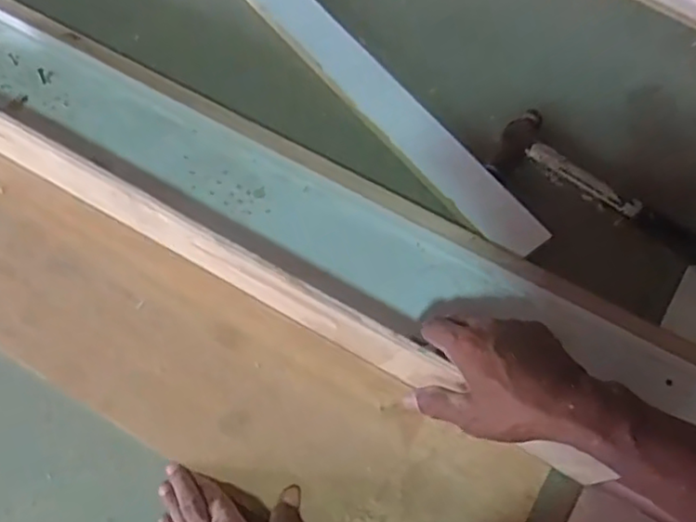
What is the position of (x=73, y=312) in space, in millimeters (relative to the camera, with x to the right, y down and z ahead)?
(-270, 52, 638)

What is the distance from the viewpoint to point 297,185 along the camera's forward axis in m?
0.68

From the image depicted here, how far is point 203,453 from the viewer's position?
57.7 cm

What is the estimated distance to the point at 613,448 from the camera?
393 mm

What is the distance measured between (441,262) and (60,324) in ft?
1.24

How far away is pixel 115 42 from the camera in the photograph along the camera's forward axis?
2.631 ft

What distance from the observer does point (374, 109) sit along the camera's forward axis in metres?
0.71

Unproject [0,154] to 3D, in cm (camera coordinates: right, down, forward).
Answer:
(-37.7, -11.3, 71.5)

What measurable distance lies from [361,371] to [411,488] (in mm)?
116

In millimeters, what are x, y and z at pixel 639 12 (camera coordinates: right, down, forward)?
(331, -280, 768)

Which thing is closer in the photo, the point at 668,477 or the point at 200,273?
the point at 668,477

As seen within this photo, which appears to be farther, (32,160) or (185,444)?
(32,160)

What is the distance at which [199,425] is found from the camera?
58.7 cm

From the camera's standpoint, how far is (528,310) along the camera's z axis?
0.62 metres

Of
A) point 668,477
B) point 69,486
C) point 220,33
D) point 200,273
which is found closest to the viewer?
point 668,477

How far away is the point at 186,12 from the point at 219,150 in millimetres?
228

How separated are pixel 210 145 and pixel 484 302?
0.33 metres

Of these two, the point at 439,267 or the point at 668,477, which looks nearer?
the point at 668,477

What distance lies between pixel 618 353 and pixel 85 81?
2.070ft

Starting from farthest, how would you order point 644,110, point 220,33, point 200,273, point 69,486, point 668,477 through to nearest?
point 220,33 > point 644,110 > point 200,273 > point 69,486 > point 668,477

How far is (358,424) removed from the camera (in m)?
0.58

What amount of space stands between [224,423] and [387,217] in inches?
10.03

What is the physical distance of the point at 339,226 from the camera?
2.166 ft
